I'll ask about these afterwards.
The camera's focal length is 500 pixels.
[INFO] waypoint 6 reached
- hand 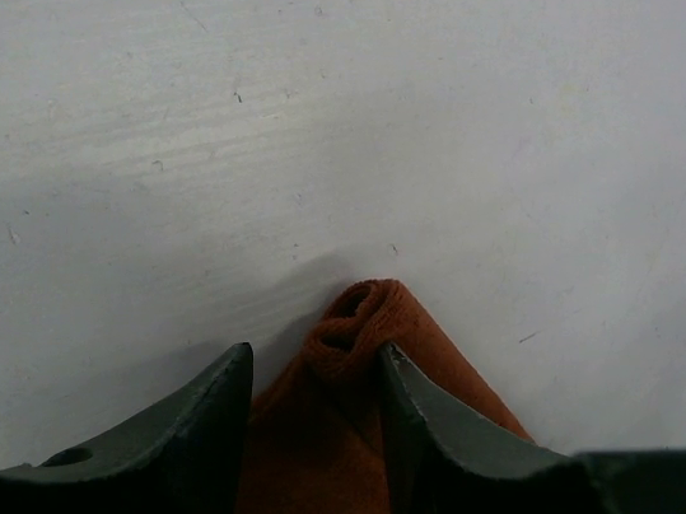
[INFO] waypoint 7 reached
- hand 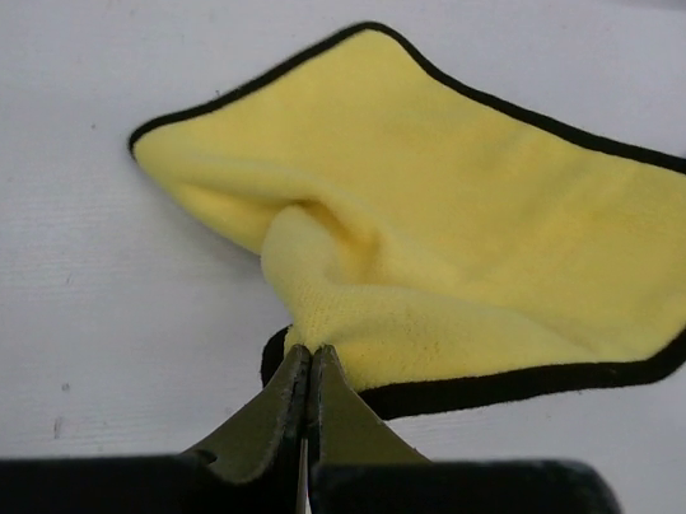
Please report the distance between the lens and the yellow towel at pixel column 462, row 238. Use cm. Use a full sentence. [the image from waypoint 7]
The range from the camera to the yellow towel at pixel column 462, row 238 is 32.6 cm.
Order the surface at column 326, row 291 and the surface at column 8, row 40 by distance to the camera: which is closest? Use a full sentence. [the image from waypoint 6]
Measured from the camera, the closer of the surface at column 326, row 291 and the surface at column 8, row 40 is the surface at column 8, row 40.
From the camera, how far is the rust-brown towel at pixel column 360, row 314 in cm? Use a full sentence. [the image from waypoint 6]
The camera depth at the rust-brown towel at pixel column 360, row 314 is 16.5 cm.
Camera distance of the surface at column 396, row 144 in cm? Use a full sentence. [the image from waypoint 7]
The camera depth at the surface at column 396, row 144 is 33.9 cm.
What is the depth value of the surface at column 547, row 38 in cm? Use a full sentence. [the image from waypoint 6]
The depth of the surface at column 547, row 38 is 20.8 cm.
